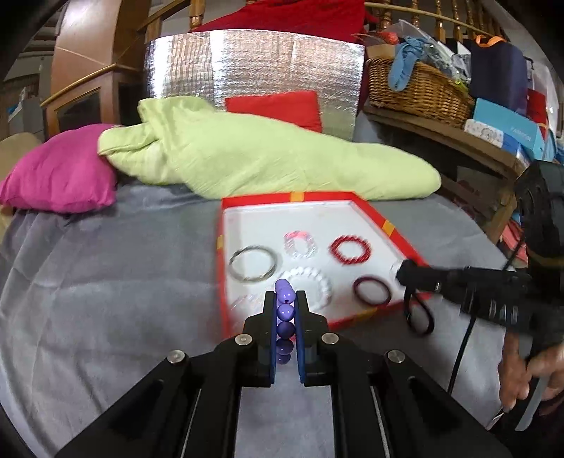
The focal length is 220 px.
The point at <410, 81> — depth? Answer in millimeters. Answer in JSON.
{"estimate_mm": 509}
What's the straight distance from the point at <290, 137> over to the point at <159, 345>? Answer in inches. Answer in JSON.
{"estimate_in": 16.9}
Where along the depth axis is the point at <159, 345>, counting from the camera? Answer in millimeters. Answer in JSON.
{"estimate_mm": 181}
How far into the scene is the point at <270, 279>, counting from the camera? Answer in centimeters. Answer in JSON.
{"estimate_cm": 26.5}
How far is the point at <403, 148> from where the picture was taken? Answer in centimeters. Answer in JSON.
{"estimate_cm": 102.2}
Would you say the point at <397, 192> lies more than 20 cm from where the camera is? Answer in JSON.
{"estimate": true}
